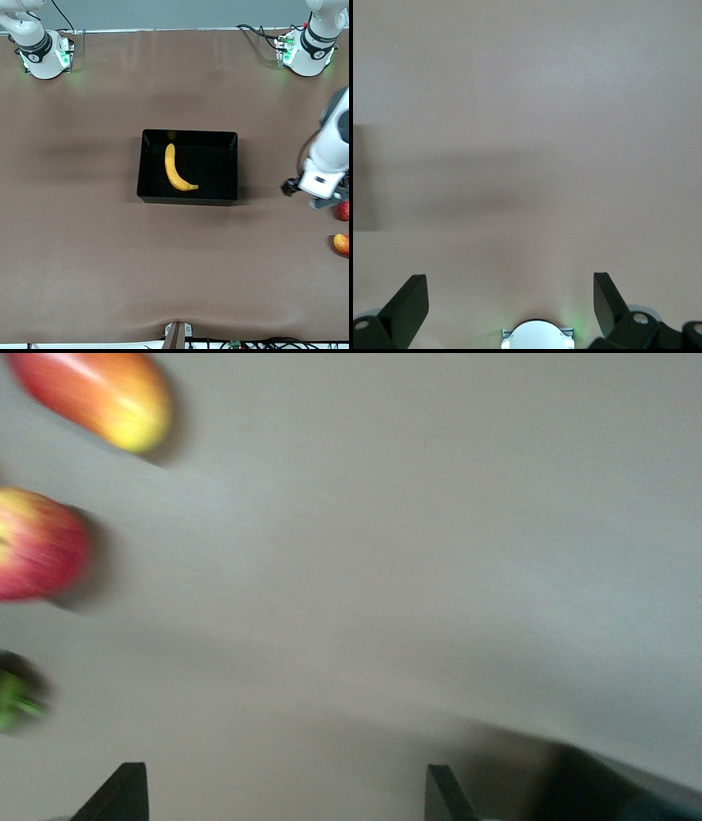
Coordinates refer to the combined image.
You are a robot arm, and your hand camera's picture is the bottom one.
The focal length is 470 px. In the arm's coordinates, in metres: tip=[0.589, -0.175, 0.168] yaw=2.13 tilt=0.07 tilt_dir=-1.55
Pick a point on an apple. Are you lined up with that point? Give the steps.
Apple: pixel (17, 545)
Going straight down, the gripper lands at: (317, 686)
Gap right in the image ≈ -0.173 m
Gap up in the image ≈ 0.099 m
Image right, in the arm's axes = (cos(yaw), sin(yaw)) = (cos(2.13), sin(2.13)) = (-0.531, 0.848)
Image up, in the arm's axes = (-sin(yaw), cos(yaw)) = (-0.848, -0.531)
Move = gap right × image right + gap up × image up = -0.173 × (-0.531, 0.848) + 0.099 × (-0.848, -0.531) = (0.008, -0.199) m
New position = tip + move = (0.589, -0.175) + (0.008, -0.199) = (0.597, -0.374) m
Distance to move = √(0.008² + (-0.199)²) = 0.199 m
Lined up (within 0.02 m)? 0.199 ≥ 0.02, so no
